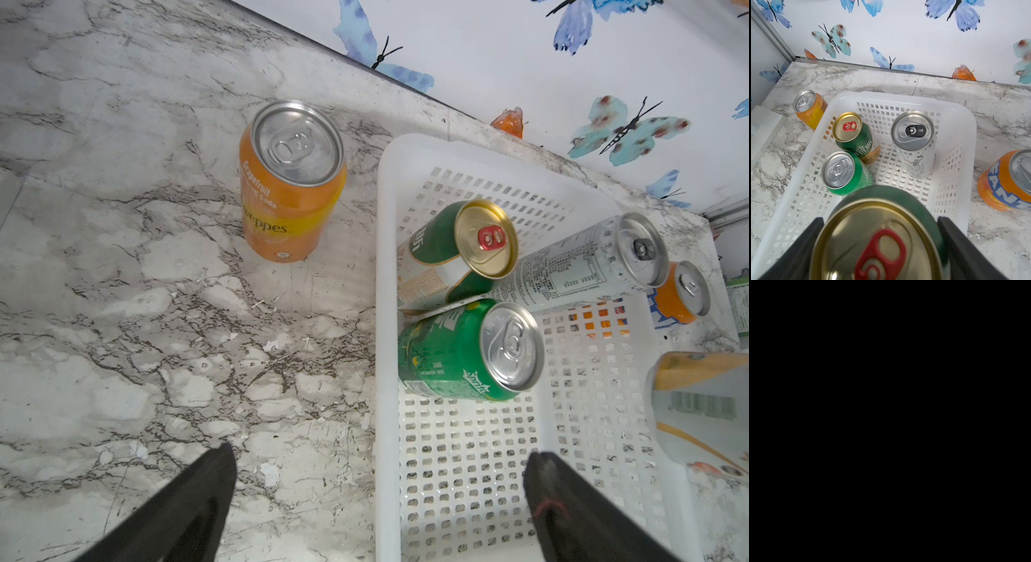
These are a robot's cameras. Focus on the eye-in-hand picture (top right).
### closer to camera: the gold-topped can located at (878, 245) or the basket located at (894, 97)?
The gold-topped can

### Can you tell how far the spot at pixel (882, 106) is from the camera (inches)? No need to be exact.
12 in

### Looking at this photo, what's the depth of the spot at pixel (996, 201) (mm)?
241 mm

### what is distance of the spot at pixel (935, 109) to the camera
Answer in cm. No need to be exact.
27 cm

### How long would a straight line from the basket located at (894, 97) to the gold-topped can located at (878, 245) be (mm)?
249 mm

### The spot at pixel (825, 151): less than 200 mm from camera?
No

